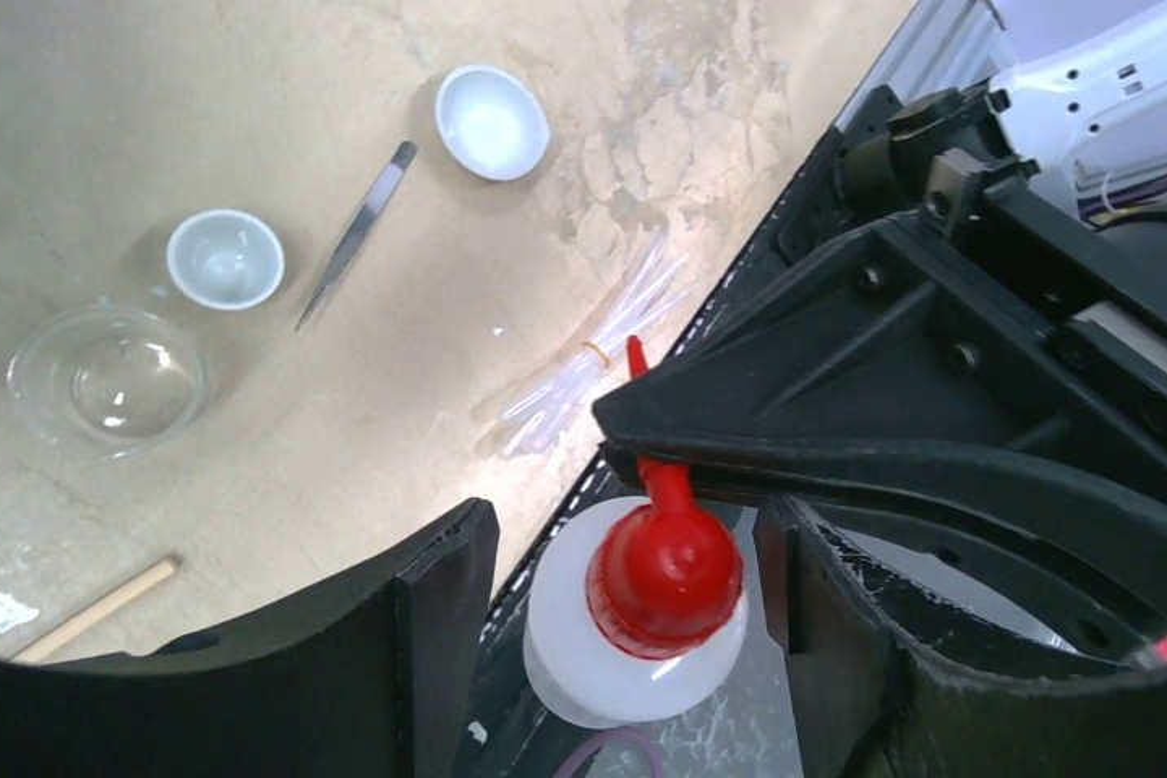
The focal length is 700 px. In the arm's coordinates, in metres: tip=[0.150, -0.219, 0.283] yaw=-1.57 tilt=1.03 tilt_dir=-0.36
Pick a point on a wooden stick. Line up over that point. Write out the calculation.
Wooden stick: pixel (98, 608)
Where the gripper would land: (636, 513)
Gap right in the image ≈ -0.126 m
Gap up in the image ≈ -0.055 m
Image right, in the arm's axes = (cos(yaw), sin(yaw)) = (cos(-1.57), sin(-1.57)) = (0.001, -1.000)
Image up, in the arm's axes = (-sin(yaw), cos(yaw)) = (1.000, 0.001)
Move = gap right × image right + gap up × image up = -0.126 × (0.001, -1.000) + (-0.055) × (1.000, 0.001) = (-0.055, 0.126) m
New position = tip + move = (0.150, -0.219) + (-0.055, 0.126) = (0.095, -0.093) m
Length of the move = √((-0.055)² + 0.126²) = 0.137 m
Lined up before the move (within 0.02 m)? 0.137 ≥ 0.02, so no
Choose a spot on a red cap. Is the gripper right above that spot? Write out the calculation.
Red cap: pixel (665, 568)
Where the gripper would land: (636, 513)
Gap right in the image ≈ 0.001 m
Gap up in the image ≈ -0.010 m
Image right, in the arm's axes = (cos(yaw), sin(yaw)) = (cos(-1.57), sin(-1.57)) = (0.001, -1.000)
Image up, in the arm's axes = (-sin(yaw), cos(yaw)) = (1.000, 0.001)
Move = gap right × image right + gap up × image up = 0.001 × (0.001, -1.000) + (-0.010) × (1.000, 0.001) = (-0.010, -0.001) m
New position = tip + move = (0.150, -0.219) + (-0.010, -0.001) = (0.140, -0.220) m
Length of the move = √((-0.010)² + (-0.001)²) = 0.010 m
Lined up (within 0.02 m)? 0.010 < 0.02, so yes
